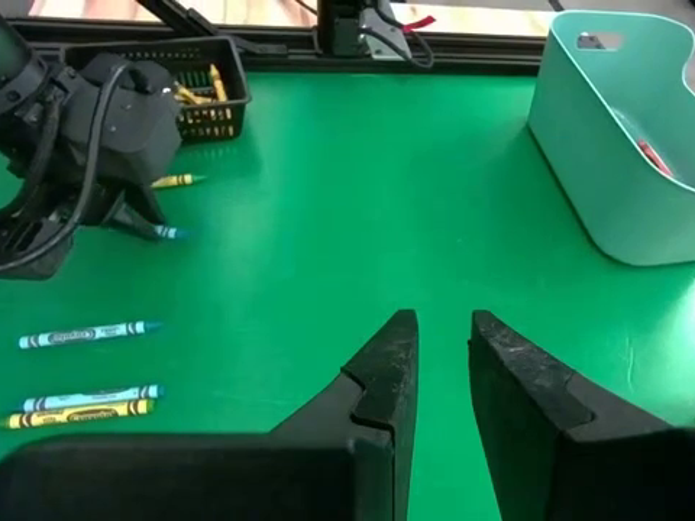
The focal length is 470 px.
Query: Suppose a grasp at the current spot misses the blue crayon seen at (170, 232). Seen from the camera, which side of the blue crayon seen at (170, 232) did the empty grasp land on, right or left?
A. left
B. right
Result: B.
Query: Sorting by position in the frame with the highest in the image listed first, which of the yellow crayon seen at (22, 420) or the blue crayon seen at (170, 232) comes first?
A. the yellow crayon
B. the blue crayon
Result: B.
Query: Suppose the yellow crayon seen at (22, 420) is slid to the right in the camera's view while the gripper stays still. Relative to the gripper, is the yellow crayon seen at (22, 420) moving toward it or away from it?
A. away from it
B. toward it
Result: B.
